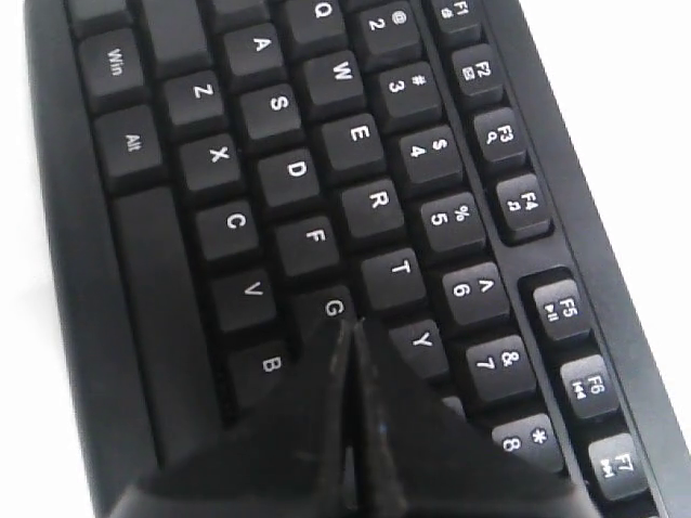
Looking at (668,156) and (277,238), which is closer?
(277,238)

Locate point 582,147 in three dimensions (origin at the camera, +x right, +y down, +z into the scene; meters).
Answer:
(0.073, -0.035, 0.166)

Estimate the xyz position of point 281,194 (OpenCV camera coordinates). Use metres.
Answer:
(-0.017, -0.017, 0.139)

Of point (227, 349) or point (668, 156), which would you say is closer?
point (227, 349)

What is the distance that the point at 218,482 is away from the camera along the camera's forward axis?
0.06 m

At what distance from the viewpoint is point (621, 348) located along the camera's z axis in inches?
5.31

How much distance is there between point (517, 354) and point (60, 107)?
0.14 m

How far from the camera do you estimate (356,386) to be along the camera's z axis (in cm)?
9.8

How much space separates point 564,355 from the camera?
0.13m

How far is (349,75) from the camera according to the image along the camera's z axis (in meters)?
0.14

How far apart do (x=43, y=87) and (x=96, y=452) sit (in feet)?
0.33

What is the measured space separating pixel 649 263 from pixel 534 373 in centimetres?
5.9

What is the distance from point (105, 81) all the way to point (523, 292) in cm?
12.5

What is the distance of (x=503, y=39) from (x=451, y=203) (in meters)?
0.05

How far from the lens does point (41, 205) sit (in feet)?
0.52

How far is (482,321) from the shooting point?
134mm

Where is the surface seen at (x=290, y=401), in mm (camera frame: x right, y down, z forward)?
(-8, 21, 81)

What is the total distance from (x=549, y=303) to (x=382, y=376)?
6.3cm

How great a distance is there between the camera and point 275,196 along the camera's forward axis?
139 millimetres

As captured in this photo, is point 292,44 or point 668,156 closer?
point 292,44

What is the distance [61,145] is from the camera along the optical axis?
5.79 inches
